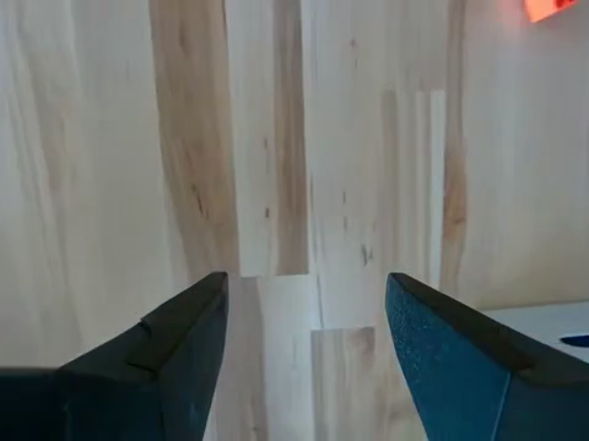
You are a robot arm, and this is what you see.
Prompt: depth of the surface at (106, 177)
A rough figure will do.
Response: Around 243 mm

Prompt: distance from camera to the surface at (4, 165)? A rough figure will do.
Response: Around 236 mm

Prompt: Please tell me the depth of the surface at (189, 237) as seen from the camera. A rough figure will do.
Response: Around 255 mm

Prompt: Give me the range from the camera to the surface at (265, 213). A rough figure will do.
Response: Around 258 mm

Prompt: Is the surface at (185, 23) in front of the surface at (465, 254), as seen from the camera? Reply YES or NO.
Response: YES

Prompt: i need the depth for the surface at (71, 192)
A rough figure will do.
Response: Around 243 mm

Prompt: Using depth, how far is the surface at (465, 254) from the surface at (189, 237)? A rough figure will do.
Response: Around 187 mm

